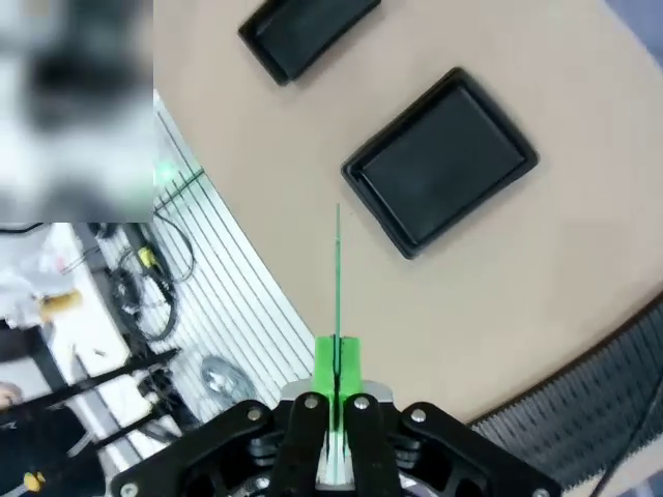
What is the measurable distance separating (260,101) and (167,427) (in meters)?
0.863

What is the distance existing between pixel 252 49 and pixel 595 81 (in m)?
0.451

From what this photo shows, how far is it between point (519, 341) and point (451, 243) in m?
0.147

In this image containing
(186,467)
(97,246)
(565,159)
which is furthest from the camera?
(97,246)

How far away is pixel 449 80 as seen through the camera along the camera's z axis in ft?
1.199

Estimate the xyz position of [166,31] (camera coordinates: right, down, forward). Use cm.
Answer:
(-31.4, -42.8, 55.9)

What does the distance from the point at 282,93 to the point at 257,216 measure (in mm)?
181

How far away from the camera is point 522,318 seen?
0.398m

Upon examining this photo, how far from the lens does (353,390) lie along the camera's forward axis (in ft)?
0.386

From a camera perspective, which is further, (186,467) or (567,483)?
(567,483)

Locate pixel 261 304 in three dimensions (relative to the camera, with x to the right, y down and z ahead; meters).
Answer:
(-0.139, 0.092, 0.715)

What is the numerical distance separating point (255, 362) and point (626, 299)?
2.227ft

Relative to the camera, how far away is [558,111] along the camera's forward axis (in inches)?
13.59

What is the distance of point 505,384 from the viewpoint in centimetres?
41.6

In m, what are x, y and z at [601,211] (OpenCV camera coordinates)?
(0.306, -0.053, 0.342)

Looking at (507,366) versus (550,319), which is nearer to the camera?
(550,319)

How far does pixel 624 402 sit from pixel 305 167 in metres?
0.520

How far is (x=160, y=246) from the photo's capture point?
819mm

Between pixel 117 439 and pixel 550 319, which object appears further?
pixel 117 439

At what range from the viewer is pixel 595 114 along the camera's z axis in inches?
12.83

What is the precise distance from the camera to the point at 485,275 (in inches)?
16.20

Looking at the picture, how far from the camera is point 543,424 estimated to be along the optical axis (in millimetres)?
379

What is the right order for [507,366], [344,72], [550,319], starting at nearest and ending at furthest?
[550,319] < [507,366] < [344,72]
